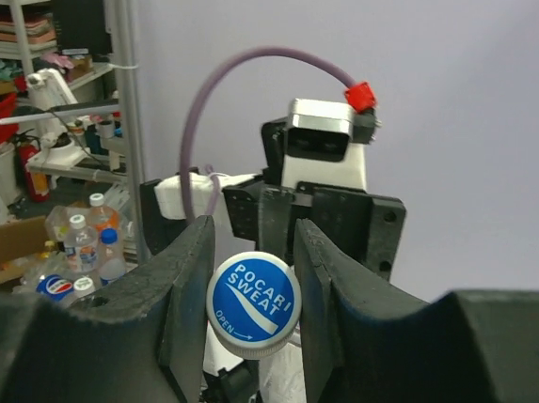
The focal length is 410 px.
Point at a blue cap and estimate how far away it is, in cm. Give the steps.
Position in the image: (252, 292)
Endpoints: (253, 252), (253, 358)
Size in pixels = 358 − 252 = 106 px
Real size ≈ 3.1 cm
Distance = focal length × real size / size in pixels = 410 × 3.1 / 106 = 12.0 cm
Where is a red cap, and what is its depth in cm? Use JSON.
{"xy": [360, 98], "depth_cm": 27.8}
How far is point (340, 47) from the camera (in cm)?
67.7
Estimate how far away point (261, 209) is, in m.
0.276
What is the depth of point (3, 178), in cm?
241.6
